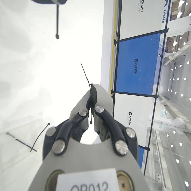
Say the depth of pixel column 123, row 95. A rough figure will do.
It's about 8 feet away.
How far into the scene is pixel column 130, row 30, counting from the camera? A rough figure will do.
7 feet or so.
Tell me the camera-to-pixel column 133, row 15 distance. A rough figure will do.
Looks like 7 feet.
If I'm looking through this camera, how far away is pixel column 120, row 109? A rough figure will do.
Pixel column 120, row 109 sits about 8 feet away.
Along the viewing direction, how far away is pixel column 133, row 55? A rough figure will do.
About 7 feet.
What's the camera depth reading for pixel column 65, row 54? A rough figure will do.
Around 1 foot.
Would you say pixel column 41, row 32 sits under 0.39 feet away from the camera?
No
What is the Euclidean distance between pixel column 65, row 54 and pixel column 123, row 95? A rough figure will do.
8 feet
